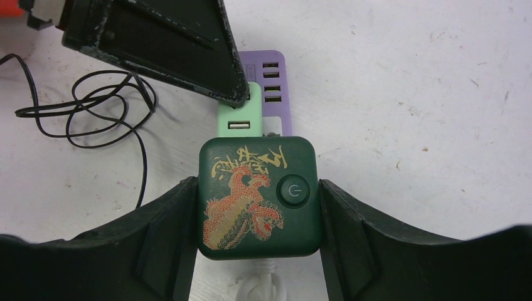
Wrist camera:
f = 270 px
Taking the camera as the origin, where is the purple socket strip? Express it as x, y, z in mm along x forward, y left, z up.

(220, 1, 71)

Report x, y, z in mm for the dark green cube adapter, relative to the camera, with axes x forward, y left, z up.

(118, 2, -28)

